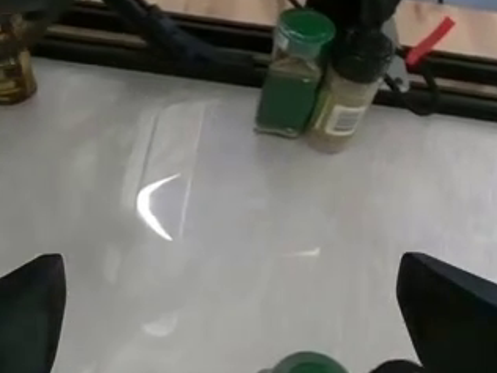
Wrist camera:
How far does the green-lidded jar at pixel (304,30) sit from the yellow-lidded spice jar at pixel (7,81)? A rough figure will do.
About 25 centimetres.
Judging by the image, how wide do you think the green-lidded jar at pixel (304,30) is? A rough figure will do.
About 4 centimetres.
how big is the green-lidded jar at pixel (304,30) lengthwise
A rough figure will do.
About 11 centimetres.
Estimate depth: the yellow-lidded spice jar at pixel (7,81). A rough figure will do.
About 43 centimetres.
